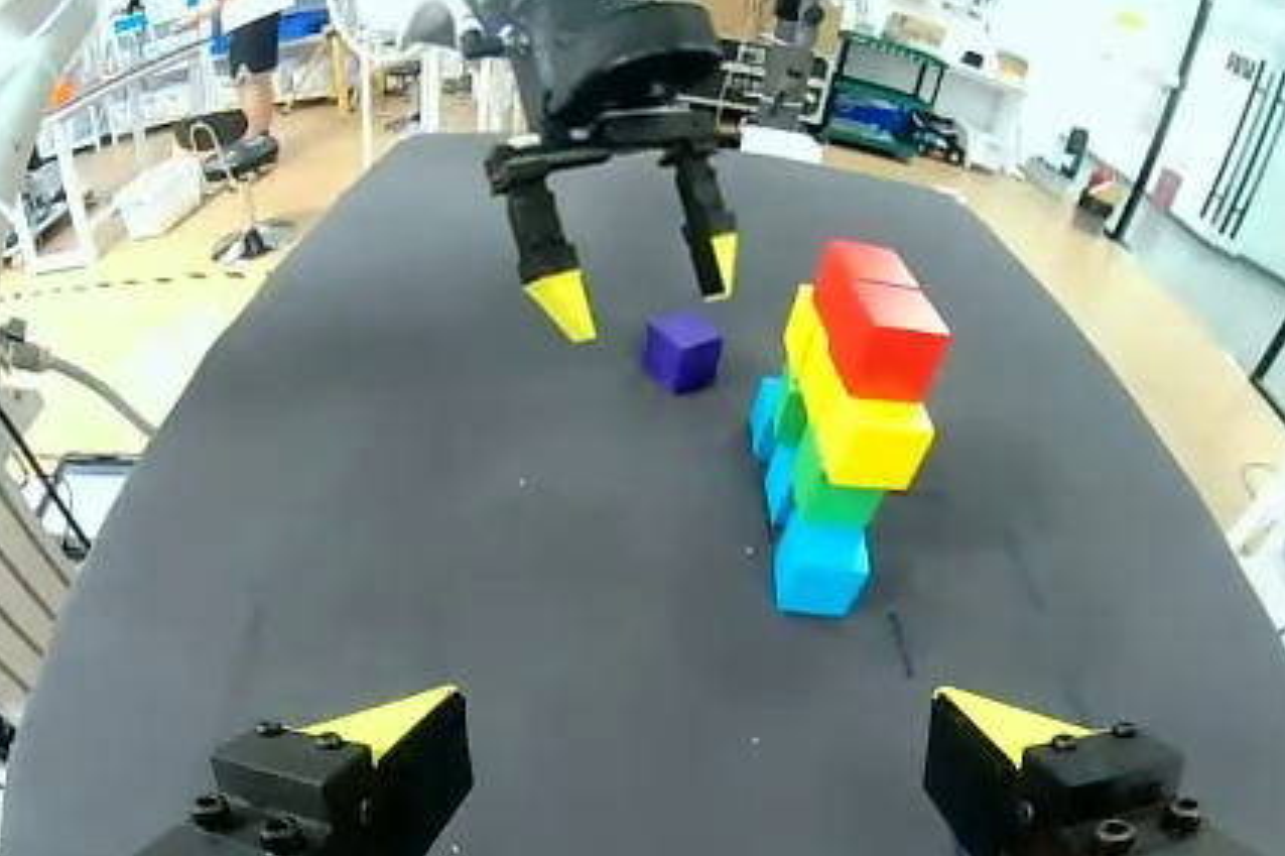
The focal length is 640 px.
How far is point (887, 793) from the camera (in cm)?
20.5
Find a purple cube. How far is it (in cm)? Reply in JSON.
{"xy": [678, 349], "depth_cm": 32.3}
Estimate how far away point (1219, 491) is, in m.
1.746
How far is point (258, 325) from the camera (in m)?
0.324
